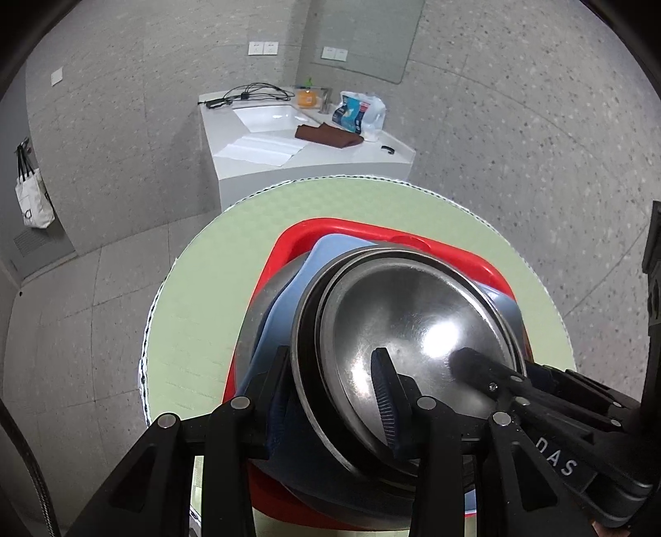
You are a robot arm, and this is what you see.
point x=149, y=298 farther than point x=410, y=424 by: 1.037 m
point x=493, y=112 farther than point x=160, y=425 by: 0.325 m
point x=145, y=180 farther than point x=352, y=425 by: 0.985 m
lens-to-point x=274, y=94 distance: 0.977 m
